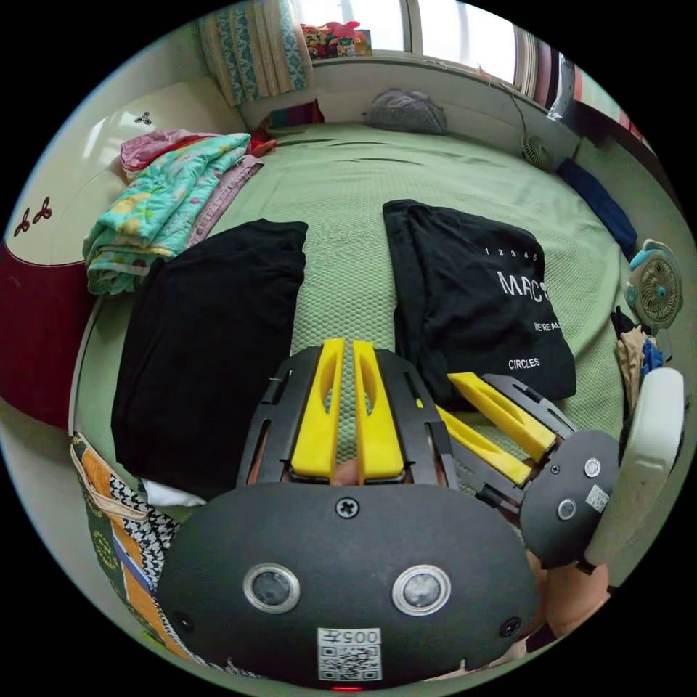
1. checking depth order, the surface at 448,197 or the surface at 273,334 nearer the camera?
[a] the surface at 448,197
[b] the surface at 273,334
b
2. If I drew a straight line from the surface at 260,250 to the surface at 218,212, how long would it be?
[a] 0.23 meters
[b] 1.40 meters
[c] 0.77 meters
[d] 0.42 meters
d
3. In this picture, how far from the camera is the surface at 320,187?
[a] 0.46 meters
[b] 0.24 meters
a
4. Say the depth of the surface at 234,282.
[a] 0.12 meters
[b] 1.09 meters
[c] 0.25 meters
[d] 0.52 meters
c
